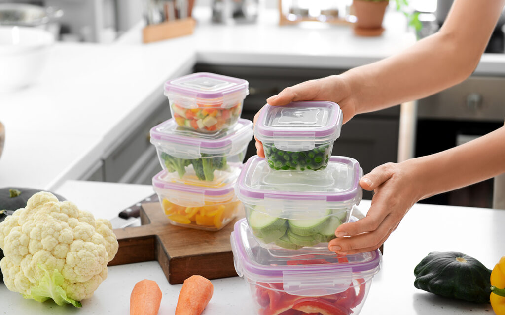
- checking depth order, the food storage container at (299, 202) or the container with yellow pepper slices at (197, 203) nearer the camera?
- the food storage container
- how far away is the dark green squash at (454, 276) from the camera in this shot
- ~1.2 m
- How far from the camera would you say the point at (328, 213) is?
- ~1.2 m
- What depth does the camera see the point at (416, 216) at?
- ~1.5 m
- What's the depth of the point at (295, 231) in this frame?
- ~1.2 m
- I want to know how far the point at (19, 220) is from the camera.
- ~1.2 m
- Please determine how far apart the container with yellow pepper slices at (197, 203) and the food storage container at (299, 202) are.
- ~0.3 m
